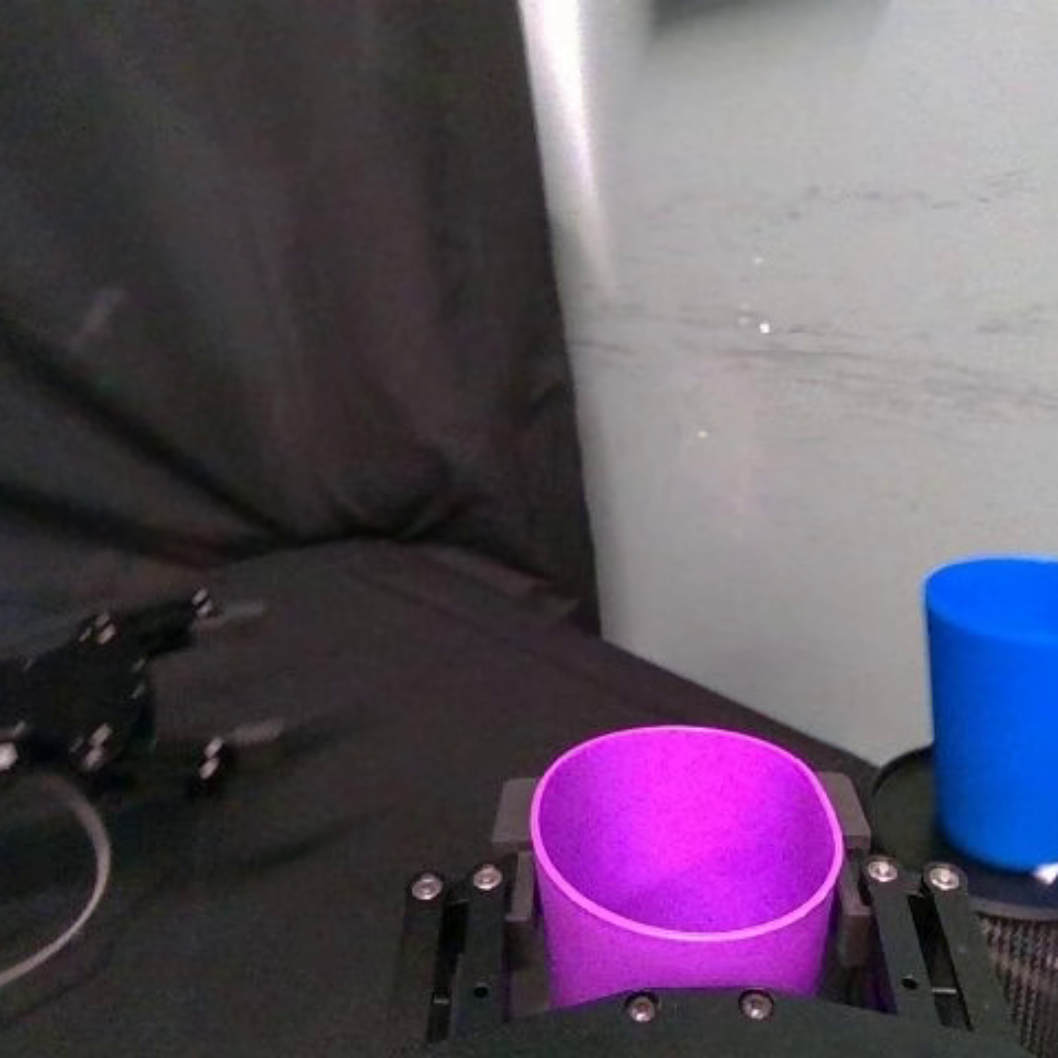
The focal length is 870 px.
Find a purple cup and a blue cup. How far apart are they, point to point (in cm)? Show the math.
Purple cup: pixel (686, 843), depth ≈ 16.9 cm
Blue cup: pixel (1039, 640), depth ≈ 22.9 cm
Offset across the image ≈ 10.4 cm
Depth offset = 22.9 - 16.9 = 6.0 cm
Distance = √(offset across the image² + depth offset²) = √(10.4² + 6.0²) = 12.0 cm
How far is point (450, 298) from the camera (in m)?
0.78
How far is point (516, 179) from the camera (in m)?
0.80
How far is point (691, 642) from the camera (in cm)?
100.3
